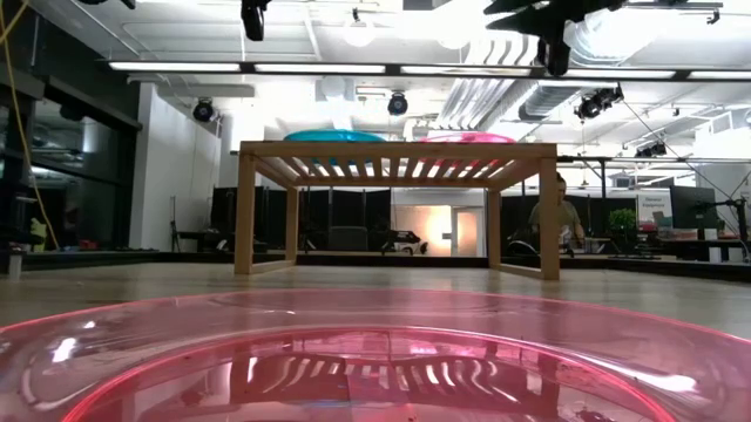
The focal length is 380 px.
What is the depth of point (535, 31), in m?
0.447
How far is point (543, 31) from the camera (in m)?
0.445
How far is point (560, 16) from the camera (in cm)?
45.6
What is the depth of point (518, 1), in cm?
42.7
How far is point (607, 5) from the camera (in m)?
0.437
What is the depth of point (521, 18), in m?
0.451
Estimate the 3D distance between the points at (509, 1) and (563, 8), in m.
0.066
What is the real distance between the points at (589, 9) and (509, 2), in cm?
9.4
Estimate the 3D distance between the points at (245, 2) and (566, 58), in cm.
38.9
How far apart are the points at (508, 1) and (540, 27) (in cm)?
4.8
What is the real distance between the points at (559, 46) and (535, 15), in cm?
5.9
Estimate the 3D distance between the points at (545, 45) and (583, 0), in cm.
8.9
